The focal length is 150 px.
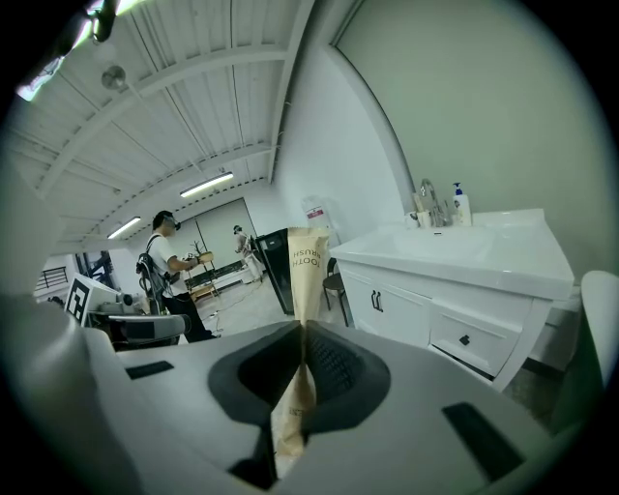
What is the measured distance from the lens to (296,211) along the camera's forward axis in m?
3.164

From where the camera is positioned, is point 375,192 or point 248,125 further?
point 248,125

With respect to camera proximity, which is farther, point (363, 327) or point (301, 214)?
point (301, 214)

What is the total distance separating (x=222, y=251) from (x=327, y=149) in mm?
3930

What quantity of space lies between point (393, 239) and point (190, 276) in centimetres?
493.7

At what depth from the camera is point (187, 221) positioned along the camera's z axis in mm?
3552

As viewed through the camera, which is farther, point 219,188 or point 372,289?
point 219,188

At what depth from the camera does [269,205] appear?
411.1 centimetres

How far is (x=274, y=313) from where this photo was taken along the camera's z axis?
6.297 feet

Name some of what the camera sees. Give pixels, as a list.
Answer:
- person (166, 264)
- packet (307, 264)

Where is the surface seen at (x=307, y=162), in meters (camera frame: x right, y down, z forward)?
(-0.009, -1.158, 1.835)

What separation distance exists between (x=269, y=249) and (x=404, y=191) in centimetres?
137.6

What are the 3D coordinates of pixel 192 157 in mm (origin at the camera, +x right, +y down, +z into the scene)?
(-2009, -1587, 1927)

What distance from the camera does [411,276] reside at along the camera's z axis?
17.30 inches

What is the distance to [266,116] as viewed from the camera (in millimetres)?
1830

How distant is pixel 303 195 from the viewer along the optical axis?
2.431 meters

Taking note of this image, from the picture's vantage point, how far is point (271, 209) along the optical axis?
162.70 inches

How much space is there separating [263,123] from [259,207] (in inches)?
93.72
